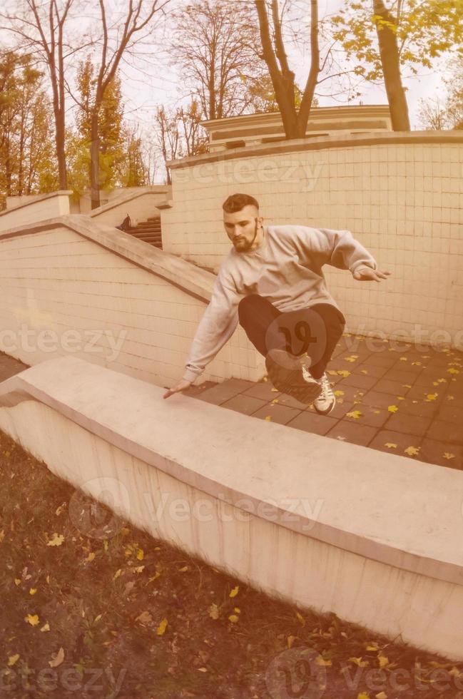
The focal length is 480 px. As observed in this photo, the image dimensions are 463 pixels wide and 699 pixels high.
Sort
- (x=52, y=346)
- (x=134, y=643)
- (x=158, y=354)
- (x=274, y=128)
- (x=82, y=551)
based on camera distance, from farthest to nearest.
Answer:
(x=274, y=128)
(x=52, y=346)
(x=158, y=354)
(x=82, y=551)
(x=134, y=643)

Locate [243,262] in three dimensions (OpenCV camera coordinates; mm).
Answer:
(74, -536, 2922)

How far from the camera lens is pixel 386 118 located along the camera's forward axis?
19938 millimetres

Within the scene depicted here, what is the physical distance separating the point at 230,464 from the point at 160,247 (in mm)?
8463

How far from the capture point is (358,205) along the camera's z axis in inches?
279

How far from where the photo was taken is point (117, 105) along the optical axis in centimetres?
2481

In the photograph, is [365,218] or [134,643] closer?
[134,643]

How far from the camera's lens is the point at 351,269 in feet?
8.50

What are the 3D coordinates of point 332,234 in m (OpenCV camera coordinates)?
(0.59, -0.68, 2.79)

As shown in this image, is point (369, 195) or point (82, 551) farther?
point (369, 195)

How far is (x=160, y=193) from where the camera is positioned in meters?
15.8

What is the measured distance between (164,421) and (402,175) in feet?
17.1

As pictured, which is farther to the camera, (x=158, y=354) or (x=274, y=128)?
(x=274, y=128)

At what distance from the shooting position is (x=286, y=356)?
108 inches

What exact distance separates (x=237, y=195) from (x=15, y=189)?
3701 centimetres

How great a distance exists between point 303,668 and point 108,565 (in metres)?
1.70

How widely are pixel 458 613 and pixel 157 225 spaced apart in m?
11.9

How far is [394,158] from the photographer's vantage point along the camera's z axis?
6.71 metres

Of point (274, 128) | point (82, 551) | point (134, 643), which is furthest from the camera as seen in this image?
point (274, 128)

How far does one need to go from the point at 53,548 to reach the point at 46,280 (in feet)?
20.5

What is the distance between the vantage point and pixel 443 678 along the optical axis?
2338 millimetres

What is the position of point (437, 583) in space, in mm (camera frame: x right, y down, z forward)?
(973, 1106, 2246)

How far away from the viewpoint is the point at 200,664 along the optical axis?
277cm
